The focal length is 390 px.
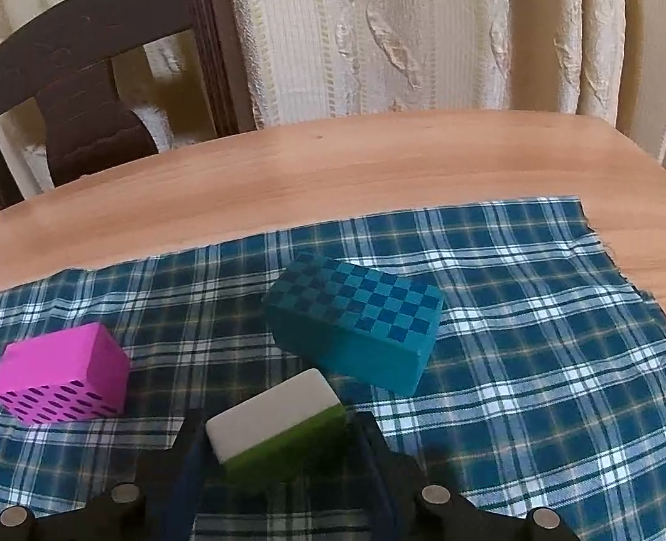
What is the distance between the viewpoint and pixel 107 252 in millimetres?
220

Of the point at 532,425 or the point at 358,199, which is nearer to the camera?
the point at 532,425

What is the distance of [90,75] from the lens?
32.6 centimetres

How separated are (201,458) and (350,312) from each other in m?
0.07

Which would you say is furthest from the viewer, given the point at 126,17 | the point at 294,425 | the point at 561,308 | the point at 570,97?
the point at 570,97

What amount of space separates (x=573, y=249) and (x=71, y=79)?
48.4 cm

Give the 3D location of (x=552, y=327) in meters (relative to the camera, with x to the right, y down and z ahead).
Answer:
(0.096, 0.021, 0.147)

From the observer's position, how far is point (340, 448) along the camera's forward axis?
0.374 ft

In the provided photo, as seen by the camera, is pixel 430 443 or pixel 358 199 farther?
pixel 358 199

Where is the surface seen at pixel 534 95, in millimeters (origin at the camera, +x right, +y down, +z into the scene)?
(327, -284, 511)

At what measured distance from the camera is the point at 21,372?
0.386 feet

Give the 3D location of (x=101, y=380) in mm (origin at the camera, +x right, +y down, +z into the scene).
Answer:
(-88, 41, 125)

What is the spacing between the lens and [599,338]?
13.9 centimetres

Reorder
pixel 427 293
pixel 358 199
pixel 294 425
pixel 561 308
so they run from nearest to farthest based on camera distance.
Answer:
pixel 294 425
pixel 427 293
pixel 561 308
pixel 358 199

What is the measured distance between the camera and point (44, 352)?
12.4 centimetres

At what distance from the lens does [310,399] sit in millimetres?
106

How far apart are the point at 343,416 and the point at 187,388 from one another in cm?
7.2

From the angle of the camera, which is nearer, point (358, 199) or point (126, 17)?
point (358, 199)

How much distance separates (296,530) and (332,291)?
0.267 feet

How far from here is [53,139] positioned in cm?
36.1

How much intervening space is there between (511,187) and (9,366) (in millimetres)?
295

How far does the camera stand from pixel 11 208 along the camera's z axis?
1.062ft

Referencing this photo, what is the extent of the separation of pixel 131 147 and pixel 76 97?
9.6cm
